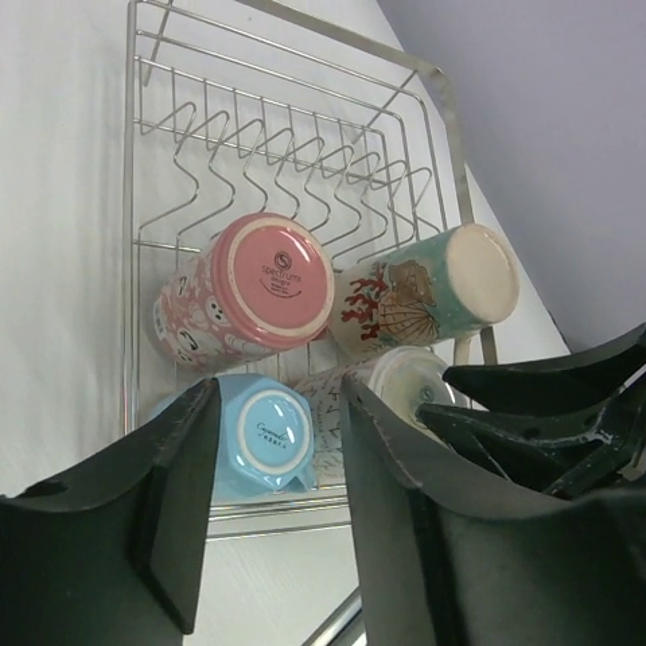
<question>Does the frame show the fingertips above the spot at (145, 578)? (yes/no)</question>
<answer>Yes.</answer>
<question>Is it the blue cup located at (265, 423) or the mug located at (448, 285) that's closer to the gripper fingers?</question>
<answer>Given the blue cup located at (265, 423) and the mug located at (448, 285), the closer one to the gripper is the blue cup.</answer>
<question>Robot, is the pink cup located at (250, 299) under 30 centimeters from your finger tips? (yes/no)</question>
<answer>yes</answer>
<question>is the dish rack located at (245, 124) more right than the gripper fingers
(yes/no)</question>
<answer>no</answer>
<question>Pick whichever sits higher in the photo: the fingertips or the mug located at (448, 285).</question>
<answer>The mug located at (448, 285) is higher in the photo.</answer>
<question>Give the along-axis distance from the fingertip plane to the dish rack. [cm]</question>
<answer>The dish rack lies ahead of the gripper tips, along the gripper axis, by 39.8 centimeters.</answer>
